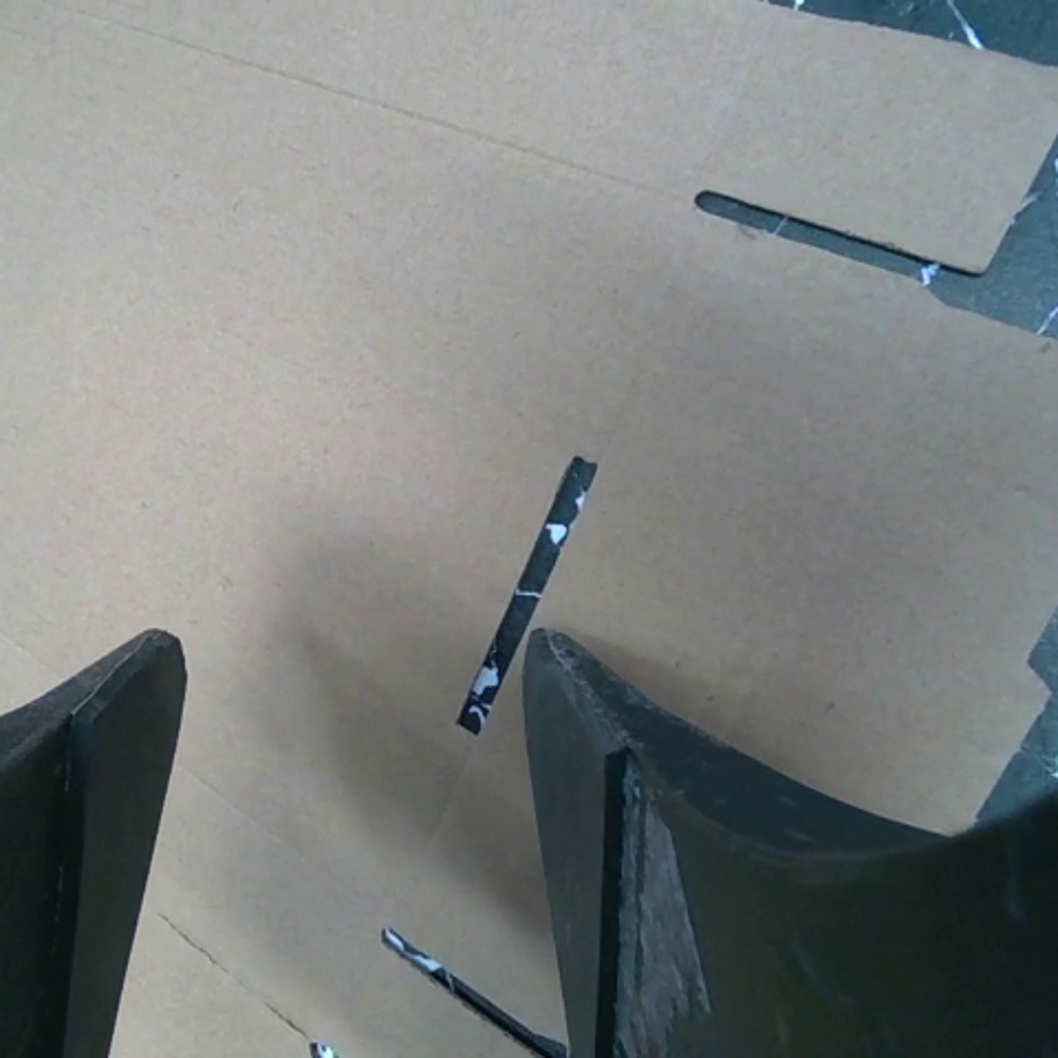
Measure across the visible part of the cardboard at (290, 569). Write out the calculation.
Real size: about 16.8 cm
Endpoints: (141, 934), (475, 123)
Size in the image = sqrt((475 - 141)^2 + (934 - 123)^2) = 877 px
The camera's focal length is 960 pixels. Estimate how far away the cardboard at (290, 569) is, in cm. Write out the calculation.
Depth = focal length * real size / size in the image = 960 * 16.8 / 877 = 18.4 cm
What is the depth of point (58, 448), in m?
0.201
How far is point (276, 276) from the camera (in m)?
0.174
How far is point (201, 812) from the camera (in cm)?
18.8
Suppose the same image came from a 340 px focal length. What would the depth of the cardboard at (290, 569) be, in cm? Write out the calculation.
Depth = focal length * real size / size in the image = 340 * 16.8 / 877 = 6.5 cm
